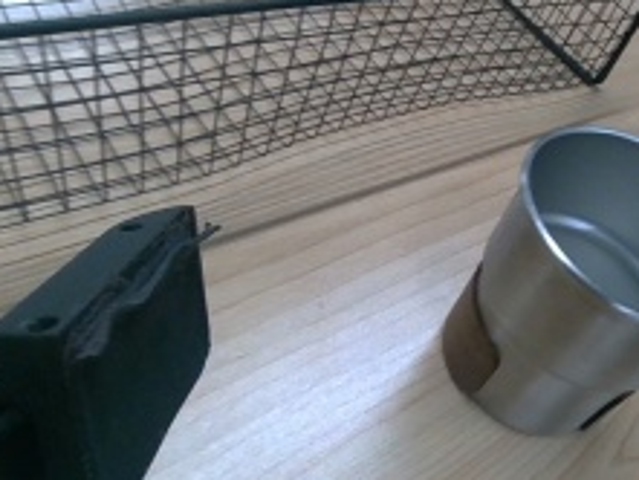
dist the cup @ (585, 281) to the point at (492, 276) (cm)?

3.9

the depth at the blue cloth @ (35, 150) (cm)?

not found

